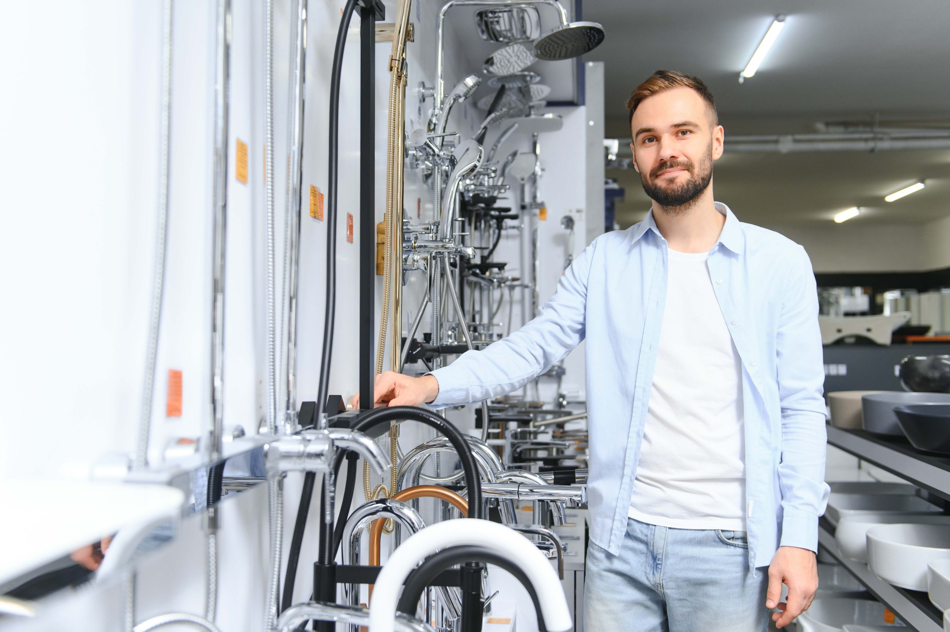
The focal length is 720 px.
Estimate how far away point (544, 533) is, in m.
1.148
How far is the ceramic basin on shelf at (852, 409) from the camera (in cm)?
286.5
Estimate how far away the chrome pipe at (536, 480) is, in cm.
131.8
